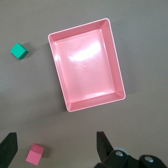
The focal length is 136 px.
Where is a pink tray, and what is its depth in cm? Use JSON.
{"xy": [117, 82], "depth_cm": 57.6}
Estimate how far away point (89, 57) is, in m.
0.620
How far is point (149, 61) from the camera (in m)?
0.607
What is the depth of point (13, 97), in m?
0.663
